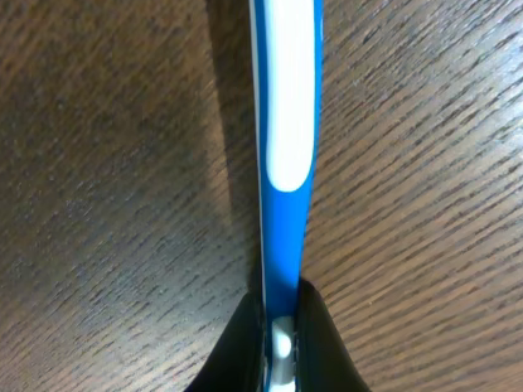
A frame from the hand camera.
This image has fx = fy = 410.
**Next target the toothbrush at pixel (277, 44): what gripper-frame move gets the fingertips there?**
1 mm to the right, then 62 mm up, then 12 mm back

